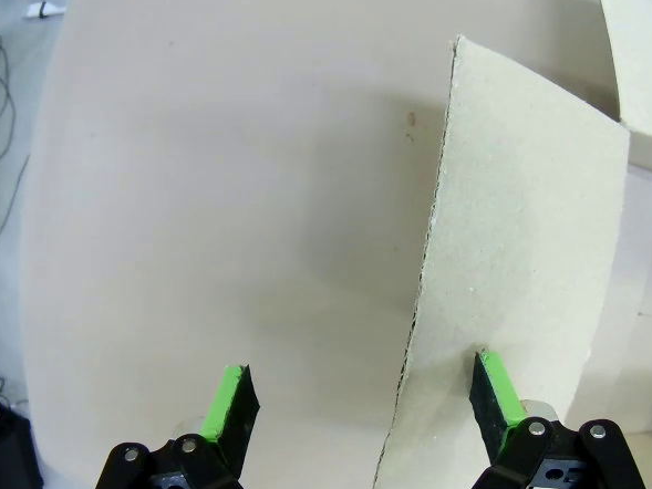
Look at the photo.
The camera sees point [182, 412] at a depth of 31.1 cm.
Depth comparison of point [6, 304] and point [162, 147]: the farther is point [6, 304].
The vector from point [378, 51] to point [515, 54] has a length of 10.6 cm.
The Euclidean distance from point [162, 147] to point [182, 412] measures 22.0 cm.
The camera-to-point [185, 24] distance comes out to 26.9 cm.
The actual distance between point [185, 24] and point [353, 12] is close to 13.1 cm.
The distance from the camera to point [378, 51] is 26.4 cm.
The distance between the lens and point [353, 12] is 26.1 cm.
